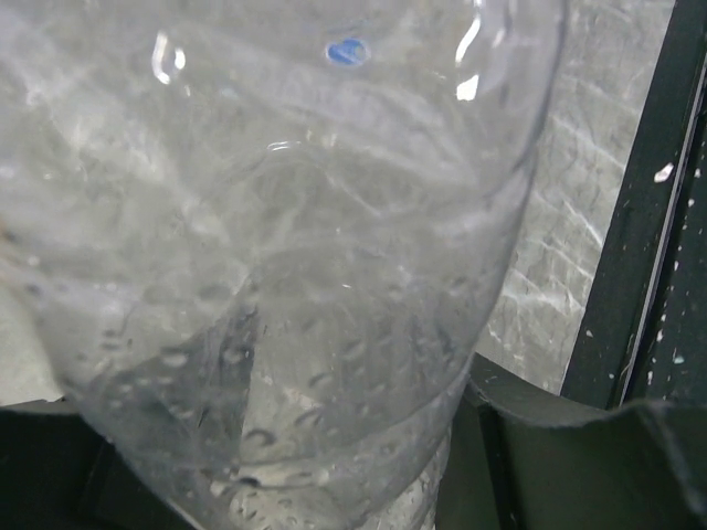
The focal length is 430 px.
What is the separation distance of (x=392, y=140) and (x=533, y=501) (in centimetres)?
23.4

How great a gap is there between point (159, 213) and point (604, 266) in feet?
0.843

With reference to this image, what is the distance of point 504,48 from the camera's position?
0.948 ft

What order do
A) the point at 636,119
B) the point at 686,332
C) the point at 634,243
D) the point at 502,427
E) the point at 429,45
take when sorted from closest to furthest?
the point at 502,427 → the point at 686,332 → the point at 634,243 → the point at 636,119 → the point at 429,45

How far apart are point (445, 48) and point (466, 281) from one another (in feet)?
0.525

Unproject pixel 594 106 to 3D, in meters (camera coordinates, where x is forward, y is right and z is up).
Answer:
(0.266, 0.151, 0.100)

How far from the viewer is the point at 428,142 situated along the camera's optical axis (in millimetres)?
265

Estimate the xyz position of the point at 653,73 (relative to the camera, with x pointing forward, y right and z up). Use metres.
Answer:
(0.273, 0.192, 0.124)

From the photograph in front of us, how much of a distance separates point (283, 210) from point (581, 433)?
8.69 inches

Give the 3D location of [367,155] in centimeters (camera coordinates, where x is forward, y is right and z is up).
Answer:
(26.0, 0.9, 6.8)

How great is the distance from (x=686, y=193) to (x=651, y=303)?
0.232 ft

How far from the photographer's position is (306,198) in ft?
0.828

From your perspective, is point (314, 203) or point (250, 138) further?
point (250, 138)

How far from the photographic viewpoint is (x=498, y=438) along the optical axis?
0.066 meters

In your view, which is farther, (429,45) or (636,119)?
(429,45)

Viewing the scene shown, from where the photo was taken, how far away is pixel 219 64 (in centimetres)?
28.7

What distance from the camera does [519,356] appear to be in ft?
0.713

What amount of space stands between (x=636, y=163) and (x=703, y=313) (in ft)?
0.306

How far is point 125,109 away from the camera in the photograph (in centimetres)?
28.5

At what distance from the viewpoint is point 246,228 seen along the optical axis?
0.249 metres

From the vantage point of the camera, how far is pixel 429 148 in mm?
264

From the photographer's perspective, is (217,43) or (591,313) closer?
(591,313)

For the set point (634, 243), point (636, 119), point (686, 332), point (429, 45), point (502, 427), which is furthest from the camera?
point (429, 45)
